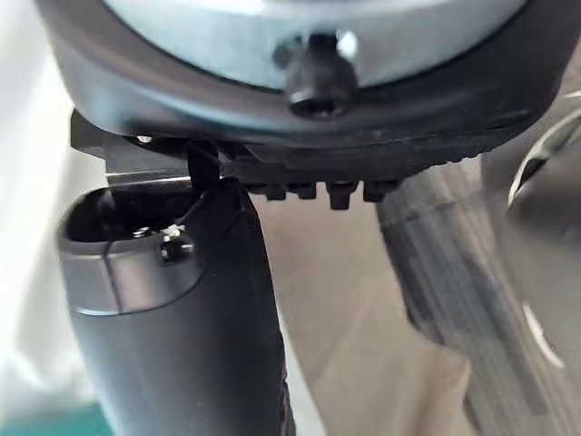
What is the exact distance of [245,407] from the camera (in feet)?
0.22

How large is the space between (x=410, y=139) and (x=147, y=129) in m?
0.06

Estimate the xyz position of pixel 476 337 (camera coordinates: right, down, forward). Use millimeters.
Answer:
(398, 257, 607)

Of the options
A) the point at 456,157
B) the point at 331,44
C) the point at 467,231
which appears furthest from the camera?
the point at 467,231

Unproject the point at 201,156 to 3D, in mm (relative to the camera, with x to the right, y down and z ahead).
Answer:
(-22, -15, 63)

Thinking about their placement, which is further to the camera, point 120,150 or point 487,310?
point 487,310

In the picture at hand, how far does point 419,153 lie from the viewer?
0.07 metres

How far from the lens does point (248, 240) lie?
0.222ft

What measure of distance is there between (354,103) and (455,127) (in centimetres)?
2.3

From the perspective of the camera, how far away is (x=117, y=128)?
0.06 m

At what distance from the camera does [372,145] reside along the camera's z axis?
62 millimetres

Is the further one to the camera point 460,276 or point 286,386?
point 460,276

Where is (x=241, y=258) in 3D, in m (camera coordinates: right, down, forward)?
(-0.013, 0.009, 0.064)

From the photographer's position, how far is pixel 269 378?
2.89 inches

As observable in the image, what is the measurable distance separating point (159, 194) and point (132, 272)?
0.78 inches

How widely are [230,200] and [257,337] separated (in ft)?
0.11

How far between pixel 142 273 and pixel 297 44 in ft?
0.15

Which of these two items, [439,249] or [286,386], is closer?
[286,386]

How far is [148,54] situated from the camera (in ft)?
0.14

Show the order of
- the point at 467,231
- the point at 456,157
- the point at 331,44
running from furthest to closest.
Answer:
the point at 467,231 → the point at 456,157 → the point at 331,44

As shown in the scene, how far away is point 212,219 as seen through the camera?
57 millimetres

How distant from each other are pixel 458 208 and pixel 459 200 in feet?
0.06

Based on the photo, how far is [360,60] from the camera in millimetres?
44
